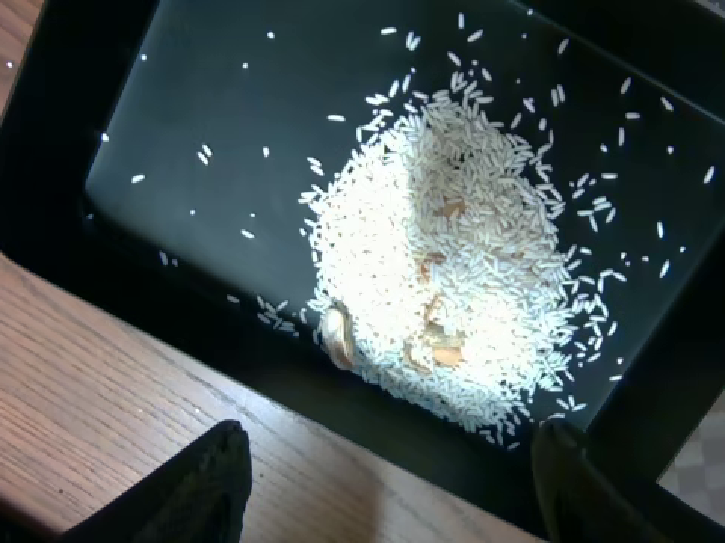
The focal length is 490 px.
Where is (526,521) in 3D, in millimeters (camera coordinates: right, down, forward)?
(64, 97, 186)

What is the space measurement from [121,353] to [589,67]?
0.788 ft

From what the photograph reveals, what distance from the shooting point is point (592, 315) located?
0.678ft

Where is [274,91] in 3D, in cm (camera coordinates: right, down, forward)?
(-3.6, -7.4, 20.4)

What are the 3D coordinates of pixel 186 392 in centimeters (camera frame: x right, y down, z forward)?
(-8.3, 5.7, 23.5)

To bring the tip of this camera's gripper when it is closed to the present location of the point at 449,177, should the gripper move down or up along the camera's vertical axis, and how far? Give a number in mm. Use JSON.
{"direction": "up", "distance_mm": 73}

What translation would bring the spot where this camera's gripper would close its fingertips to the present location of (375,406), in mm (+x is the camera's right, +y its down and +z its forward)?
(2, 24, 116)

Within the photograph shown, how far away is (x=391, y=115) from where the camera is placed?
20.0 cm

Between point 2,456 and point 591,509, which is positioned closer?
point 591,509

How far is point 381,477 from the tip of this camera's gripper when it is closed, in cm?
15.3

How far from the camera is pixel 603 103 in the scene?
0.192 m

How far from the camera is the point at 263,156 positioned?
8.23 inches

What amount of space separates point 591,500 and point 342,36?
0.611ft

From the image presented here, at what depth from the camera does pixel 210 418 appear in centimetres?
23.6

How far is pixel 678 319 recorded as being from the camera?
0.654 feet

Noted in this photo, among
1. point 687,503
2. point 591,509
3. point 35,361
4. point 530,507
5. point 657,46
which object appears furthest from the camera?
point 35,361

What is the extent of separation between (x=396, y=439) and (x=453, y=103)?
13.8cm

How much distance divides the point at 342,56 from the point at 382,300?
10.2 cm

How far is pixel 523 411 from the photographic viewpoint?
0.217 meters

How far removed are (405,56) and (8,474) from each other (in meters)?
0.275

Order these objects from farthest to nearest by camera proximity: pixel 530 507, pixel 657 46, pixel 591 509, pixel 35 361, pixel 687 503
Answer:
pixel 35 361 → pixel 687 503 → pixel 530 507 → pixel 657 46 → pixel 591 509

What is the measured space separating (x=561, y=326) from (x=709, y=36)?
118 mm

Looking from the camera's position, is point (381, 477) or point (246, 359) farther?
point (381, 477)

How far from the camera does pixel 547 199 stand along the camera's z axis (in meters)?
0.199

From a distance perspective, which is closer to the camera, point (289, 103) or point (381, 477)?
point (289, 103)

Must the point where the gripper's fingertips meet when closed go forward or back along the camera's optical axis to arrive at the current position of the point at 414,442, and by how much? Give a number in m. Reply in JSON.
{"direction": "forward", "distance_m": 0.104}

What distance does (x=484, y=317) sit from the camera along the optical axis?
0.207 metres
